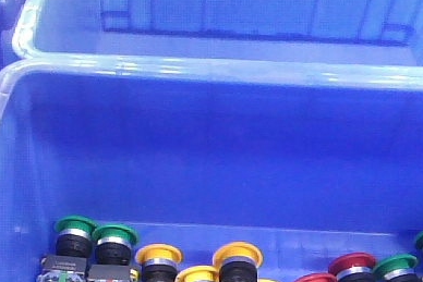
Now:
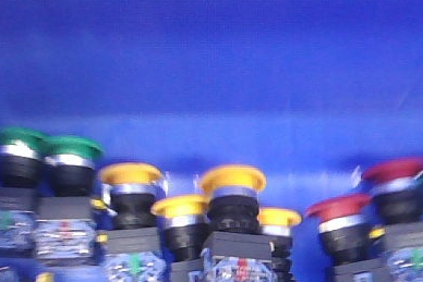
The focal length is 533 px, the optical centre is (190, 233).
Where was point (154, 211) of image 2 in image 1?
[176, 279]
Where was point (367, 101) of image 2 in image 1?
[330, 218]
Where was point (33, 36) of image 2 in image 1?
[108, 149]
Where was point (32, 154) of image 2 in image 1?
[86, 235]
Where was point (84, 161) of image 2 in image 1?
[125, 242]
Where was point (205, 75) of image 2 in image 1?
[218, 188]
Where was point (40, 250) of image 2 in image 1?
out of view
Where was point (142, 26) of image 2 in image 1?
[182, 147]
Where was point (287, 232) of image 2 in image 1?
out of view
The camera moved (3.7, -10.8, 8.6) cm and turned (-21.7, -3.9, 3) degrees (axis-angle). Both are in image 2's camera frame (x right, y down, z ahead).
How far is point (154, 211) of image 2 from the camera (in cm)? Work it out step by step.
Same point in image 1: (176, 279)
Lens distortion: small
Corrected for the turn = (176, 279) rotated by (21.7, 3.9, -3) degrees = (210, 72)
Shift in y = 72 - 211 = -139 px
Pixels from centre = 72 - 233 = -161 px
Depth = (focal length * move down - pixels from centre * move ahead) / shift = (533 * (-10.8) - (-161) * 8.6) / (-139) = (-5756.4 - (-1384.6)) / (-139) = -4371.8 / (-139) = 31.5 cm
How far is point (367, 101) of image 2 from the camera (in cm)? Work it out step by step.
Same point in image 1: (330, 218)
Lens distortion: small
Corrected for the turn = (330, 218) rotated by (21.7, 3.9, -3) degrees = (378, -9)
Shift in y = -9 - 101 = -110 px
Pixels from centre = -9 - 233 = -242 px
Depth = (focal length * move down - pixels from centre * move ahead) / shift = (533 * (-10.8) - (-242) * 8.6) / (-110) = (-5756.4 - (-2081.2)) / (-110) = -3675.2 / (-110) = 33.4 cm
